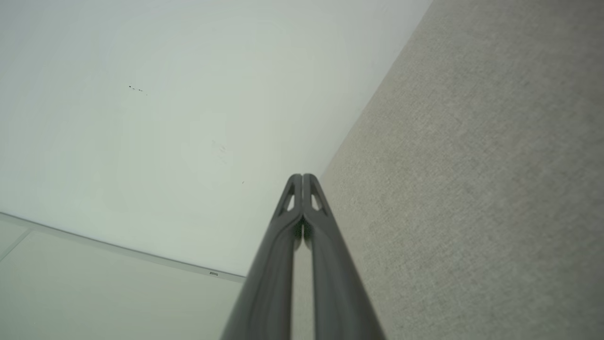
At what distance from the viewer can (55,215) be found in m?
0.89

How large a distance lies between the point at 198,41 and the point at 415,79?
1.600 feet

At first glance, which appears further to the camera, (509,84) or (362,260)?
(362,260)

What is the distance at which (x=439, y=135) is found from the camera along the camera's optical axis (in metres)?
0.21

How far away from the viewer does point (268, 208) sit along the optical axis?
2.715 feet

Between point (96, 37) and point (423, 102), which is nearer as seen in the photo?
point (423, 102)

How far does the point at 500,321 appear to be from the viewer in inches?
4.93

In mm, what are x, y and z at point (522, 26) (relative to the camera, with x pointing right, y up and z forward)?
(171, 108, 167)

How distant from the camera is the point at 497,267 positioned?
13.5cm

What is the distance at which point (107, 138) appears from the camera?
700 millimetres

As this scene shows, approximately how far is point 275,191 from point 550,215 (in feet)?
2.28

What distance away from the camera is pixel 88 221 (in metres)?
0.94

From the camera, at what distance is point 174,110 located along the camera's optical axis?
63.3 centimetres

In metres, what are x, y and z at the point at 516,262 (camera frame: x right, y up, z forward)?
(0.125, -0.055, 0.127)

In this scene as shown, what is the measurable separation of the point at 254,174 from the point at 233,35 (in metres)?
0.40

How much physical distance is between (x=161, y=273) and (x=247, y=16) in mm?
1087

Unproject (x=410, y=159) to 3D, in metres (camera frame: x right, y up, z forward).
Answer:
(0.113, 0.008, 0.235)

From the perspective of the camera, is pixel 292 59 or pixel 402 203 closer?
pixel 402 203

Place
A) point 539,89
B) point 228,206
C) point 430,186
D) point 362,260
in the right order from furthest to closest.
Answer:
point 228,206 → point 362,260 → point 430,186 → point 539,89

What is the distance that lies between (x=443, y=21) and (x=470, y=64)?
0.10m

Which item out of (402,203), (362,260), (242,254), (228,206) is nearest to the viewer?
(402,203)

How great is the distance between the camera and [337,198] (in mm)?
367

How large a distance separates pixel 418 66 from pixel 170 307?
124.9 cm
